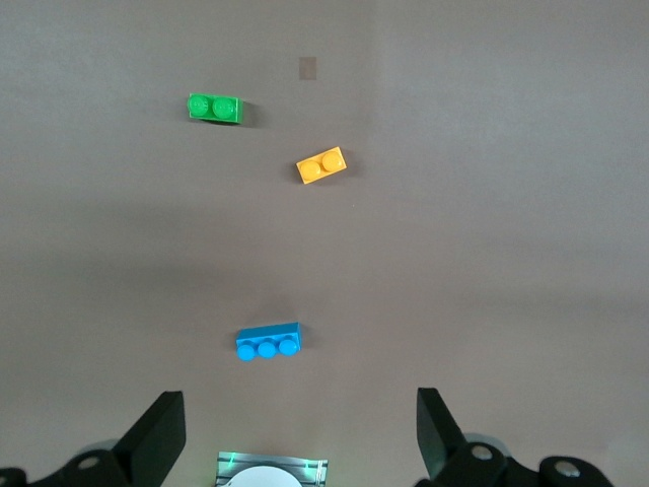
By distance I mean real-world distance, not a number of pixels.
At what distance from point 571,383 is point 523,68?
1.721 feet

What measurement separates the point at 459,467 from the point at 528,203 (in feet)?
1.902

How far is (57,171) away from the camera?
0.565 m

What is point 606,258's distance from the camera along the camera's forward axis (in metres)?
0.620

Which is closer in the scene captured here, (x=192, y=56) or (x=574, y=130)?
(x=192, y=56)

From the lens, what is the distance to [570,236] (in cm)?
61.0

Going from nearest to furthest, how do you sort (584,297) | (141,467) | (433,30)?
(141,467) → (433,30) → (584,297)

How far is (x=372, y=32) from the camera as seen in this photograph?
53.1 cm

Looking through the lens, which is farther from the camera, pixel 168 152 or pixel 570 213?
pixel 570 213

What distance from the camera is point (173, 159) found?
566mm

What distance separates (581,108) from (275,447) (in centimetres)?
73.5

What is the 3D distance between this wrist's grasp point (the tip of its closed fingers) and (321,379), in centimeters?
52.4

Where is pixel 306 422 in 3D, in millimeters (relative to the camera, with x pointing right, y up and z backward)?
(-36, -305, -683)

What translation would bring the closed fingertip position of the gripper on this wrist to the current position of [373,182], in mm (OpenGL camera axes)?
(78, 159, -417)

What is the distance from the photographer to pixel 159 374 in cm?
65.2

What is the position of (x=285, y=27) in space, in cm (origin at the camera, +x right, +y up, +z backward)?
(-5.7, 29.7, -52.7)

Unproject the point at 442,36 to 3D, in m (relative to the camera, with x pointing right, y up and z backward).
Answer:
(0.157, 0.290, -0.534)

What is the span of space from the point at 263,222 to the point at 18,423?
1.809ft

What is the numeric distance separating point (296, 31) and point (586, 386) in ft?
2.433

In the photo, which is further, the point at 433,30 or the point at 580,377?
the point at 580,377

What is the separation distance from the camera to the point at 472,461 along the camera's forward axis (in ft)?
0.329

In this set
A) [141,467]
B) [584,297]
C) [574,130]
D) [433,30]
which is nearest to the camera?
[141,467]

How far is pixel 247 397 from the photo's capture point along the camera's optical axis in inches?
26.27

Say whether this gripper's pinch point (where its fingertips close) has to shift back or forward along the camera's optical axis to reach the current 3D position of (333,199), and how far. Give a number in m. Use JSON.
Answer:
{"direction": "forward", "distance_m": 0.422}

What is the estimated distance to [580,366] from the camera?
0.669 metres

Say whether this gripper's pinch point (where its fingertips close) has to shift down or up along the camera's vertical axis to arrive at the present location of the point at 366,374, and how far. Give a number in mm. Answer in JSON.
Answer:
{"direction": "down", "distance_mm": 152}

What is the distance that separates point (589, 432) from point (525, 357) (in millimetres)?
206
